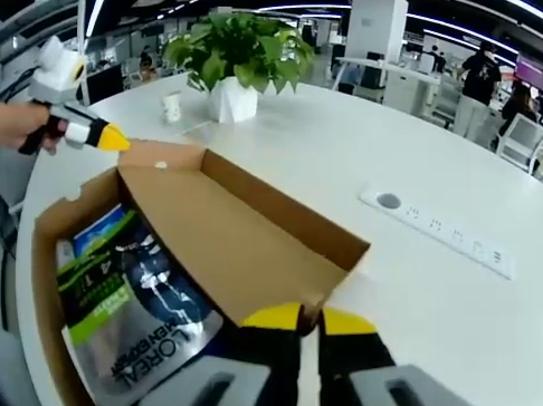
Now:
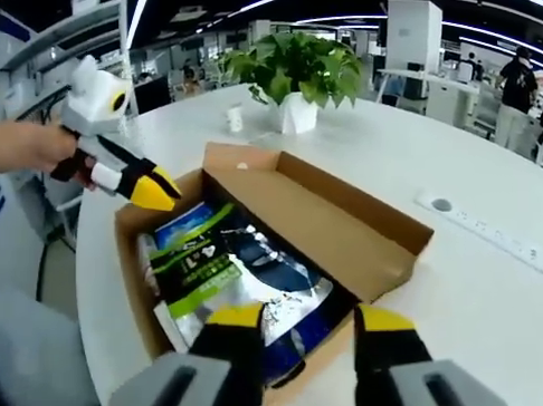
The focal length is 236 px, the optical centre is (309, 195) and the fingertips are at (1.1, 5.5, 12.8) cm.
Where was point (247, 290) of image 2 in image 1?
[135, 319]
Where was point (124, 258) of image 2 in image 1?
[37, 271]
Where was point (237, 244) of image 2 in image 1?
[130, 261]
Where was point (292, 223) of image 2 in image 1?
[192, 235]
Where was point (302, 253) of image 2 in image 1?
[191, 278]
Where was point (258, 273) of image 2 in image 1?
[146, 299]
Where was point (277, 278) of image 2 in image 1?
[164, 307]
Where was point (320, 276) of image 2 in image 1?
[212, 308]
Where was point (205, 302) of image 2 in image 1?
[99, 329]
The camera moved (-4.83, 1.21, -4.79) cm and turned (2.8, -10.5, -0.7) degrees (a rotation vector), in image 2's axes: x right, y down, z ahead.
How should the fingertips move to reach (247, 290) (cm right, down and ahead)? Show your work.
In image 1: (135, 319)
Lens distortion: too large to triangulate
Depth by eye ≈ 17.2 cm
Right of the camera ≈ -4.9 cm
Down from the camera ≈ 7.6 cm
From the fingertips = (right, down, depth) - fingertips = (-4.9, 7.6, 17.2) - (1.1, 5.5, 12.8) = (-6.0, 2.1, 4.4) cm
Between the fingers? no
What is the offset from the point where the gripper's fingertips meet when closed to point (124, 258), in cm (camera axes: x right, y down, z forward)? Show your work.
In image 1: (37, 271)
Lens distortion: too large to triangulate
Depth by eye ≈ 19.5 cm
Right of the camera ≈ -20.5 cm
Down from the camera ≈ 7.0 cm
From the fingertips = (right, down, depth) - fingertips = (-20.5, 7.0, 19.5) - (1.1, 5.5, 12.8) = (-21.6, 1.5, 6.7) cm
Between the fingers? no
